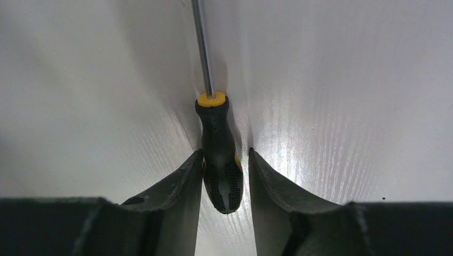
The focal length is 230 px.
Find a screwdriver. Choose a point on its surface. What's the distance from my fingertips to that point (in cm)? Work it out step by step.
Where the fingertips would meet: at (225, 154), depth ≈ 14.9 cm
Screwdriver: at (222, 174), depth ≈ 13.7 cm
Ahead = object depth − fingertip depth = 13.7 − 14.9 = -1.2 cm
Right of the fingertips ≈ -0.2 cm
Down from the fingertips ≈ 1.1 cm
Straight-line distance = √(ahead² + right² + down²) = √((-1.2)² + (-0.2)² + 1.1²) = 1.6 cm
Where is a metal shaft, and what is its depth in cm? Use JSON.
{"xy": [210, 77], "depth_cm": 11.6}
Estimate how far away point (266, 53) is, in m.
0.11
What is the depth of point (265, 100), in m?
0.13
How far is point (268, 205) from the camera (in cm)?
7.5
